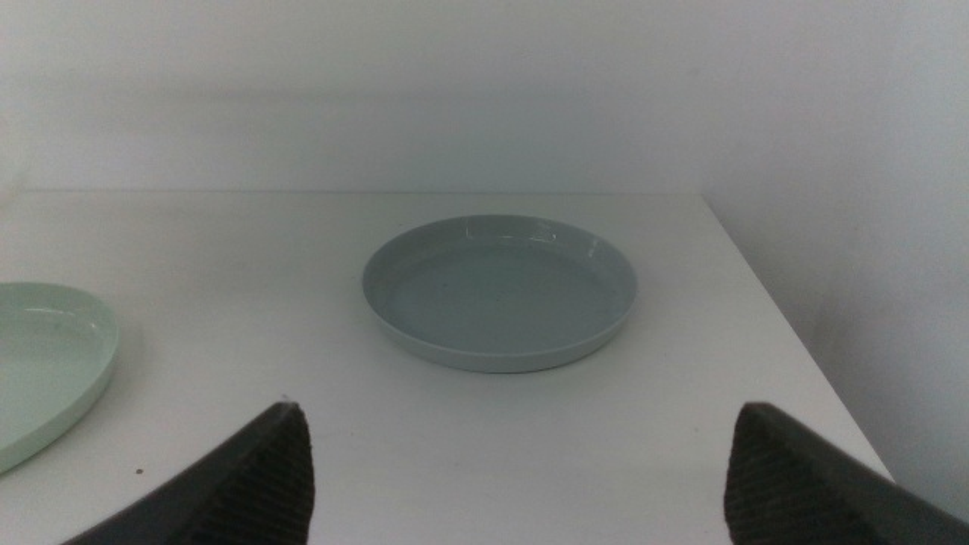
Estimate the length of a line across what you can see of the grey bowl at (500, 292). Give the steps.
True size ~ 18.1 cm
Edge pixels: (365, 293), (635, 293)
Size in the image = 635 - 365 = 270 px
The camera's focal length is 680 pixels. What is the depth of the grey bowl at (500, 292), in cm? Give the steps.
Depth = focal length * true size / size in the image = 680 * 18.1 / 270 = 45.6 cm
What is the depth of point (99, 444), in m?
0.346
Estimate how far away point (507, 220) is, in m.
0.546
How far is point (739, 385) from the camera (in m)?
0.407
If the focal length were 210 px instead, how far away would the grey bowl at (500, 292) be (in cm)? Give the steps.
Depth = focal length * true size / size in the image = 210 * 18.1 / 270 = 14.1 cm
